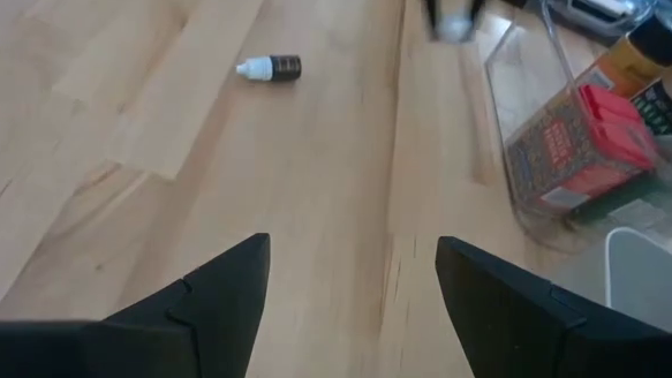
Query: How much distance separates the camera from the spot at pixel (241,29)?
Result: 0.308 metres.
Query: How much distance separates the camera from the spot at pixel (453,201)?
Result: 0.287 metres.
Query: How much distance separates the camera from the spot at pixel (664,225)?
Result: 0.278 metres.
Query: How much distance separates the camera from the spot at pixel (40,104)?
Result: 0.217 metres.
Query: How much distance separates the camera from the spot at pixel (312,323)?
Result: 0.206 metres.
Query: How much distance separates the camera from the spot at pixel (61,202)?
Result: 0.193 metres.
